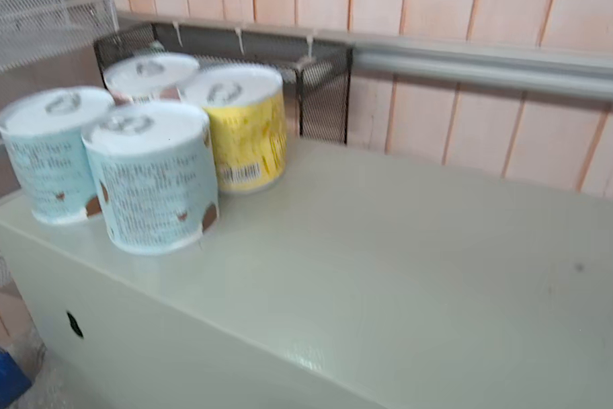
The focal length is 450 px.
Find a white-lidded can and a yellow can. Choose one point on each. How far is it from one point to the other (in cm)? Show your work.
White-lidded can: at (45, 120), depth ≈ 28.8 cm
Yellow can: at (238, 92), depth ≈ 30.6 cm
Gap in the image plane ≈ 12.4 cm
Depth gap = 30.6 - 28.8 = 1.8 cm
Straight-line distance = √(gap in the image plane² + depth gap²) = √(12.4² + 1.8²) = 12.5 cm
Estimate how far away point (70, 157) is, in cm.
28.2
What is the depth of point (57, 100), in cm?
31.5
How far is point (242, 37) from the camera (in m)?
0.59
